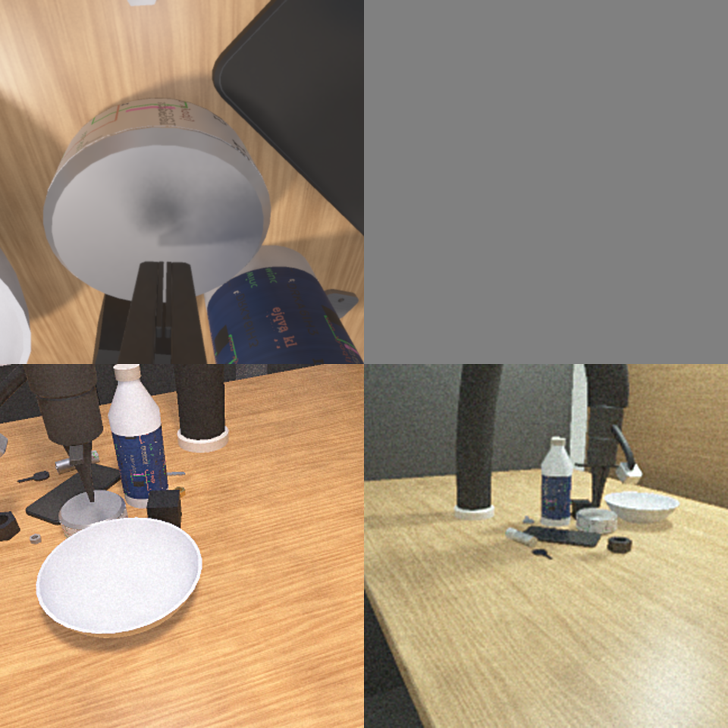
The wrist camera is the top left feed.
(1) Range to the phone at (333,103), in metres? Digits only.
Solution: 0.121
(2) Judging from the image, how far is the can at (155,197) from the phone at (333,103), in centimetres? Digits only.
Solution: 7.6
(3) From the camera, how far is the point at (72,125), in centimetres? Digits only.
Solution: 12.5
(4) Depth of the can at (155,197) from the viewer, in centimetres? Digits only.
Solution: 10.5
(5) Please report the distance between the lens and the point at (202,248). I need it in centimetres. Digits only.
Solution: 12.1
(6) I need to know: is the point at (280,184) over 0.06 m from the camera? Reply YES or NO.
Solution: YES
